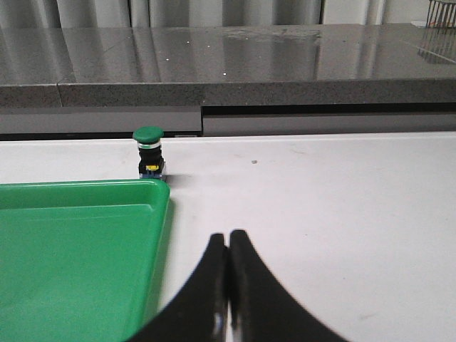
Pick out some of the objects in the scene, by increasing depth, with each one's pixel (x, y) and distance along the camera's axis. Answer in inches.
green tray: [78, 259], 13.8 in
black jar with green lid: [152, 164], 17.5 in

